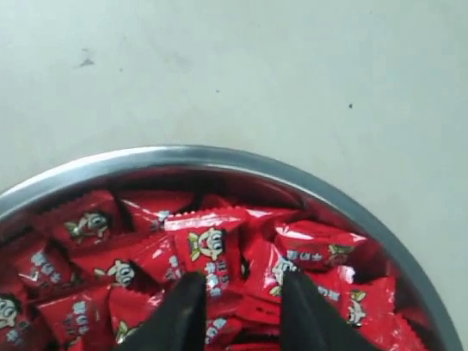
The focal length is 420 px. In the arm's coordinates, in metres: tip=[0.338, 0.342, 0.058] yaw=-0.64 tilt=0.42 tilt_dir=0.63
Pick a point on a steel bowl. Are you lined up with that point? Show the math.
Steel bowl: at (255, 178)
Where the gripper would land: (229, 277)
Offset right in the picture ~ 0.010 m
Offset up in the picture ~ 0.037 m
Picture right, in the arm's axes = (cos(yaw), sin(yaw)) = (cos(-0.64), sin(-0.64)) = (0.802, -0.597)
Picture up, in the arm's axes = (-sin(yaw), cos(yaw)) = (0.597, 0.802)
Move = offset right * picture right + offset up * picture up = 0.010 * (0.802, -0.597) + 0.037 * (0.597, 0.802) = (0.030, 0.024) m
Goal = tip + move = (0.338, 0.342) + (0.030, 0.024) = (0.368, 0.366) m
Distance to move = sqrt(0.030**2 + 0.024**2) = 0.038 m
Lined up (within 0.02 m)? 0.038 >= 0.02, so no
